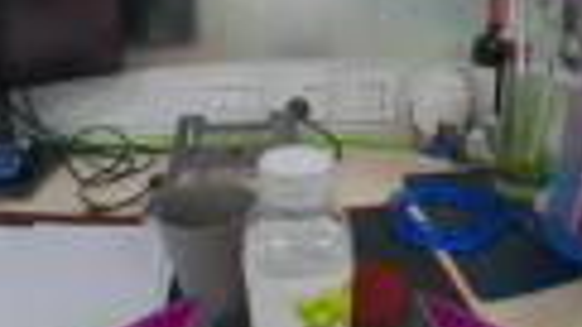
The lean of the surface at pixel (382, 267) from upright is 85 degrees.
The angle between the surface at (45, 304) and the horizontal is 1 degree.
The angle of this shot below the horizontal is 23 degrees.
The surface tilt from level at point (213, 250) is 81 degrees.
